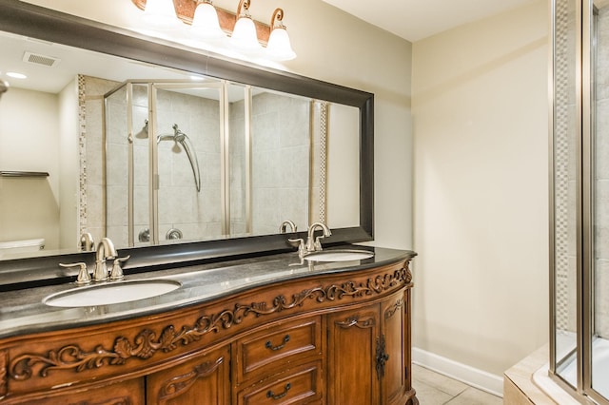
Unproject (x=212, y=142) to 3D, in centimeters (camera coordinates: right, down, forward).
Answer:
(-44, -29, 182)

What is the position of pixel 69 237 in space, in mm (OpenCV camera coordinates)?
(-891, 132, 1436)

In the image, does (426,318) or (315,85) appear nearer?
(315,85)

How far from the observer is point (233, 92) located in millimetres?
1883

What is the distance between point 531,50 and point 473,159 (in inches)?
28.1

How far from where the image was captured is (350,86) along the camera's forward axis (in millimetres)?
2447

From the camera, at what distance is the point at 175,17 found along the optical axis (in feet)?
5.33

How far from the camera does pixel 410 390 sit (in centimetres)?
209

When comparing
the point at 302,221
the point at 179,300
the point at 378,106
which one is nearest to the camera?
the point at 179,300

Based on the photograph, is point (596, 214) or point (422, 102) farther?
point (422, 102)

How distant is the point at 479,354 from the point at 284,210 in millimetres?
1636

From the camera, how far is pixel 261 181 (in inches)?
79.0

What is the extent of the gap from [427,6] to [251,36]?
46.9 inches

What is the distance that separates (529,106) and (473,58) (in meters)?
0.51

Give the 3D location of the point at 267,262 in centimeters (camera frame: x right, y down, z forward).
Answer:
(-17, 28, 178)

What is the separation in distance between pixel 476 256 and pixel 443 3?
5.29 ft

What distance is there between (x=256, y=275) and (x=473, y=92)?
1965 mm

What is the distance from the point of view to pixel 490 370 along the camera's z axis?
8.03 ft

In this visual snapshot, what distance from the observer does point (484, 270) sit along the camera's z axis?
2.48 m

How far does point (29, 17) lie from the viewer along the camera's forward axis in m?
1.32

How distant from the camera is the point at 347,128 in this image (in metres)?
2.43

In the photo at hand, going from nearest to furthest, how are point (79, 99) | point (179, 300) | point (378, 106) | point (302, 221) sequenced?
point (179, 300) → point (79, 99) → point (302, 221) → point (378, 106)
